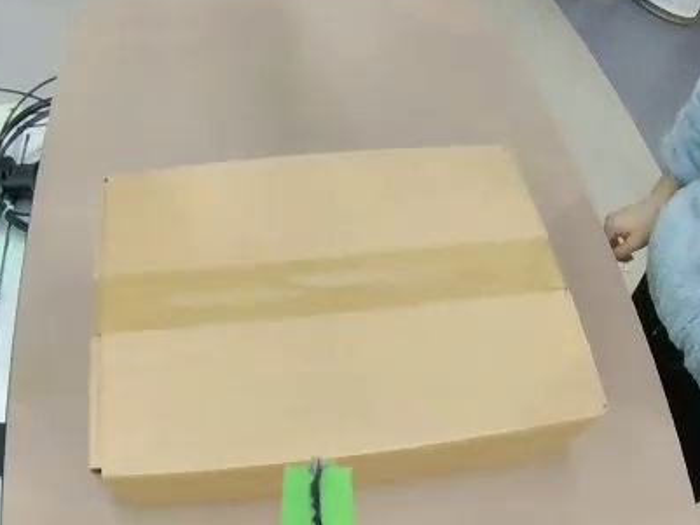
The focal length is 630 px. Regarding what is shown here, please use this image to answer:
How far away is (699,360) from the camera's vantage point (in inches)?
24.88

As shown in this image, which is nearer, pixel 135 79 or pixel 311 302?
pixel 311 302

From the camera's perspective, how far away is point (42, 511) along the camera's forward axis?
0.419 m

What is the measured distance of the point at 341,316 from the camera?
0.431m

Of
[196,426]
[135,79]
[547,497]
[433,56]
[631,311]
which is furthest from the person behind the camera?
[433,56]

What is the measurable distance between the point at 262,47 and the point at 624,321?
0.528 m

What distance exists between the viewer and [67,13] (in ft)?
7.158

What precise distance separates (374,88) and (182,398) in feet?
1.555

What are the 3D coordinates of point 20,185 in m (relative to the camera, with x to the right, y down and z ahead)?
(-0.433, -0.112, 0.744)

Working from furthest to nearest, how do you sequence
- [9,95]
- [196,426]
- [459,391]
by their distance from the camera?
[9,95]
[459,391]
[196,426]

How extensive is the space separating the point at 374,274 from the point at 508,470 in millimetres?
199

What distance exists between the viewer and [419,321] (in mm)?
436

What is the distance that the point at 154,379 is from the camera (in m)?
0.387

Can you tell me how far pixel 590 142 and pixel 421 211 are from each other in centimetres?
180.8

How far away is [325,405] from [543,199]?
15.03 inches

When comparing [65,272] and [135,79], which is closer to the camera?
[65,272]

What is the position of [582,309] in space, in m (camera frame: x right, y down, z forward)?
(0.227, 0.042, 0.581)

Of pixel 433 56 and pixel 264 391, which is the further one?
pixel 433 56

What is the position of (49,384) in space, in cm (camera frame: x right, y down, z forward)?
(-25.5, 10.1, 48.0)

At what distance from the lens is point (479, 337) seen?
17.07 inches

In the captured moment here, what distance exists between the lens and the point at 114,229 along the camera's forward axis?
1.473 feet

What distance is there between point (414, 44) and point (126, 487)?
2.119ft

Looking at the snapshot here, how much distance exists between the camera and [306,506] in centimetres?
12.7
